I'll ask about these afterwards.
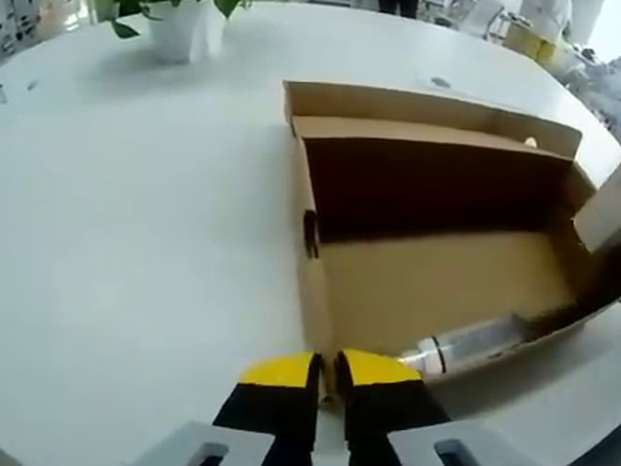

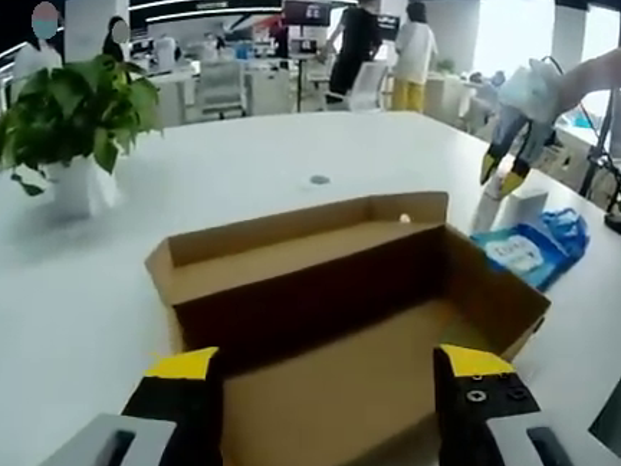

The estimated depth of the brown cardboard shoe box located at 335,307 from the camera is 29.4 cm.
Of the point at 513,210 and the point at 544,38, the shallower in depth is the point at 513,210.
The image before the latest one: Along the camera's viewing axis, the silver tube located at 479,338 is 17.4 cm out.
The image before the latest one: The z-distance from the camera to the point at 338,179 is 22.0 cm.
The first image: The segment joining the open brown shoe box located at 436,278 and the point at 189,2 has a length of 51.2 cm.
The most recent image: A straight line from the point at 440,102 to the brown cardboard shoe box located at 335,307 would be 438.7 cm long.
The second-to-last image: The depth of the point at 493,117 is 34.7 cm.
